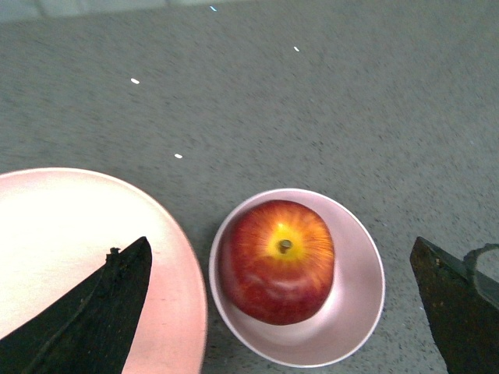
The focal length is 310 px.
### Which is nearest the camera out of the apple @ x=277, y=262 and the plate @ x=62, y=234?
apple

### How wide does the apple @ x=277, y=262 measure? (in cm) Leave out the unit.
7.0

